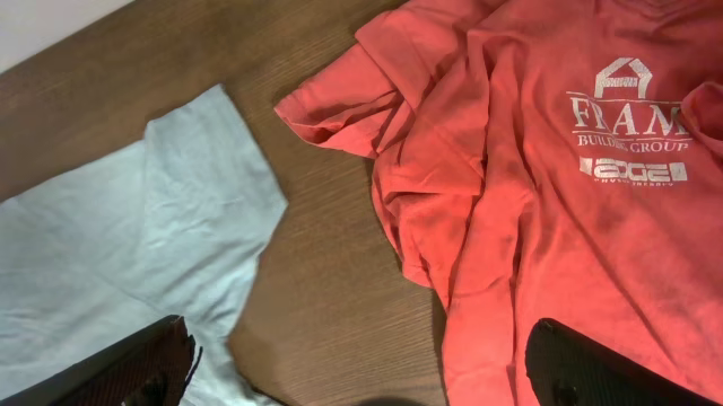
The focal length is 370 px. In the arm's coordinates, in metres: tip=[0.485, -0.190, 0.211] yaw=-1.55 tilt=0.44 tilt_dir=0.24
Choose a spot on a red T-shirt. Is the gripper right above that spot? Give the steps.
Red T-shirt: at (528, 108)
Going straight down, the gripper lands at: (384, 243)
Gap right in the picture: about 0.105 m
Gap up in the picture: about 0.104 m
Picture right, in the arm's axes = (cos(yaw), sin(yaw)) = (cos(-1.55), sin(-1.55)) = (0.021, -1.000)
Picture up, in the arm's axes = (-sin(yaw), cos(yaw)) = (1.000, 0.021)
Move = gap right * picture right + gap up * picture up = 0.105 * (0.021, -1.000) + 0.104 * (1.000, 0.021) = (0.106, -0.103) m
New position = tip + move = (0.485, -0.190) + (0.106, -0.103) = (0.591, -0.293) m
Length of the move = sqrt(0.106^2 + (-0.103)^2) = 0.148 m
Lined up (within 0.02 m)? 0.148 >= 0.02, so no
